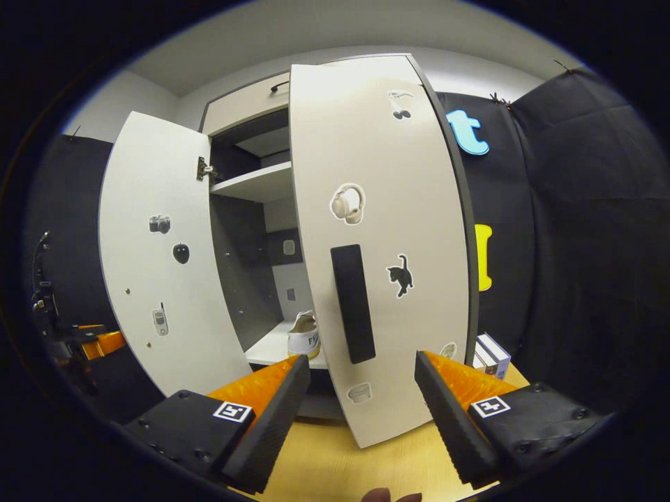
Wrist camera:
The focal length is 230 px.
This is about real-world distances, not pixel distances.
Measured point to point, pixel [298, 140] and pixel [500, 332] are 118 centimeters apart.
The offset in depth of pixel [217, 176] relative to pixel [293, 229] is -23 centimeters.
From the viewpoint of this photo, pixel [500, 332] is 80 centimeters away.
